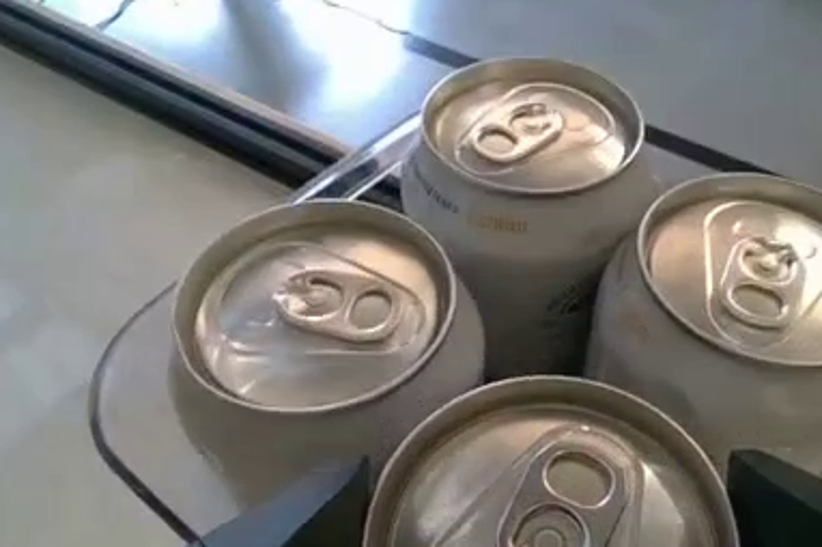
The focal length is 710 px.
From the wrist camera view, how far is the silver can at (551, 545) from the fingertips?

Close to 0.7 inches.

